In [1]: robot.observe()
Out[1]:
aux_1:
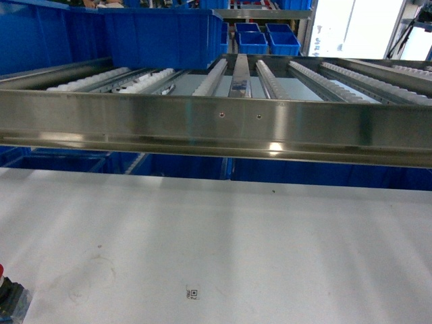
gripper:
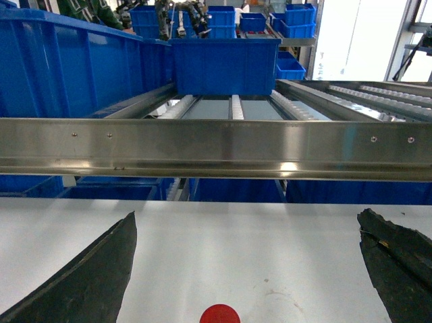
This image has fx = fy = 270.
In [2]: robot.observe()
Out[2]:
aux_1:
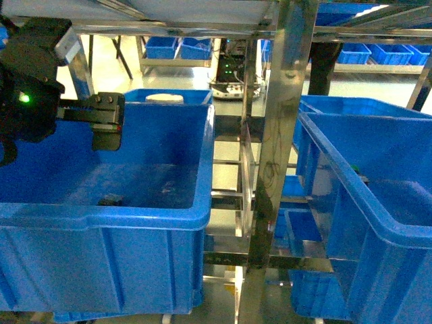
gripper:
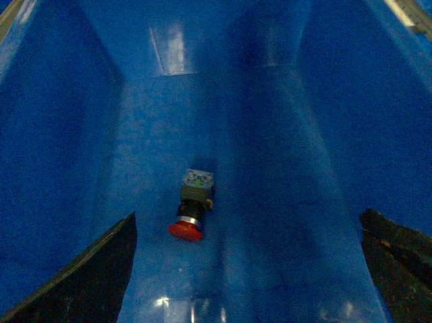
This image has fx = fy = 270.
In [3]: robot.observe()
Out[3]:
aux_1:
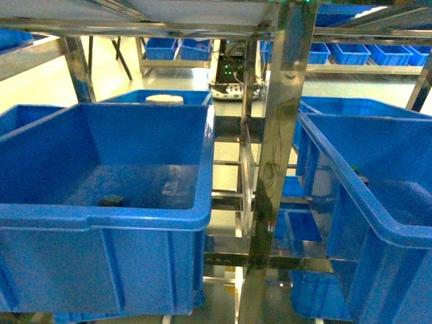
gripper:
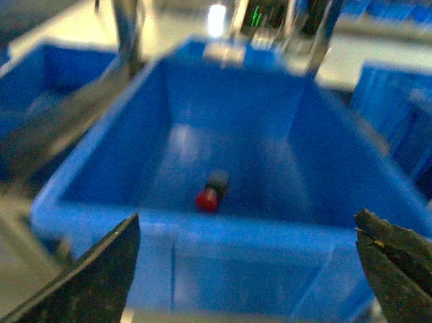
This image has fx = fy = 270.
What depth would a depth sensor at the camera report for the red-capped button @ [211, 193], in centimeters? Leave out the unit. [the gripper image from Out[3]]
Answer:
44.9
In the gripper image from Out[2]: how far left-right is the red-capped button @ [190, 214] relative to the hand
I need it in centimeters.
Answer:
left by 4.1
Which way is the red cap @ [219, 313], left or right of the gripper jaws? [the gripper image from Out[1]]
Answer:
left
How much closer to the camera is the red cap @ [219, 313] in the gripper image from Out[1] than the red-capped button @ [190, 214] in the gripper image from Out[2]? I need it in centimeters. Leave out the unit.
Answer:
6.3
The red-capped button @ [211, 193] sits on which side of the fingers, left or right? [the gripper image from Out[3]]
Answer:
left
